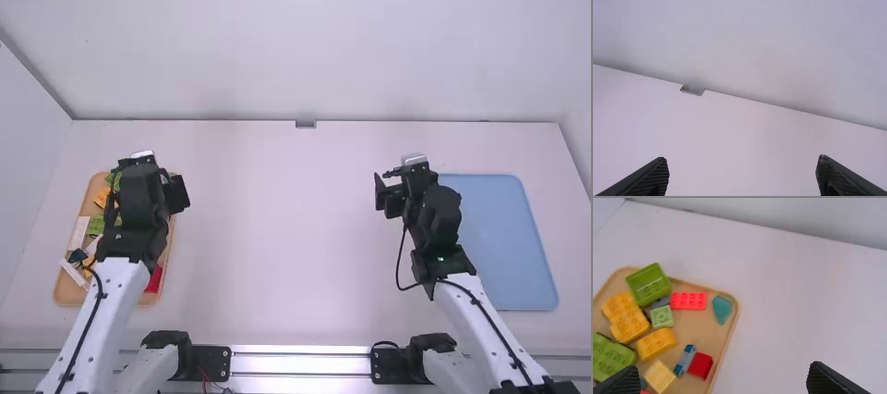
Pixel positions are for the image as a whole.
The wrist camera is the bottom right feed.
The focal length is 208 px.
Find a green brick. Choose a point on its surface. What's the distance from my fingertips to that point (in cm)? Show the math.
Where the fingertips would meet: pixel (723, 375), depth ≈ 9.5 cm
Green brick: pixel (649, 284), depth ≈ 38.6 cm
Ahead = object depth - fingertip depth = 38.6 - 9.5 = 29.1 cm
Right of the fingertips ≈ -13.6 cm
Down from the fingertips ≈ -6.3 cm
Straight-line distance = √(ahead² + right² + down²) = √(29.1² + (-13.6)² + (-6.3)²) = 32.7 cm
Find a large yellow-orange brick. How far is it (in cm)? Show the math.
Pixel: (628, 318)
Edges: (610, 326), (639, 307)
Size in pixels = √((639 - 610)² + (326 - 307)²) = 35 px
Actual size ≈ 5.5 cm
Distance = focal length × actual size / size in pixels = 208 × 5.5 / 35 = 32.7 cm
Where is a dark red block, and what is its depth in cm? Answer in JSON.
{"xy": [700, 365], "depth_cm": 29.7}
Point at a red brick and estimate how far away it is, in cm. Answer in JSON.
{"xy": [689, 300], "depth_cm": 37.3}
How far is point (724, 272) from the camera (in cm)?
41.4
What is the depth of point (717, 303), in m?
0.34
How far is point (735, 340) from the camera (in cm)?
34.3
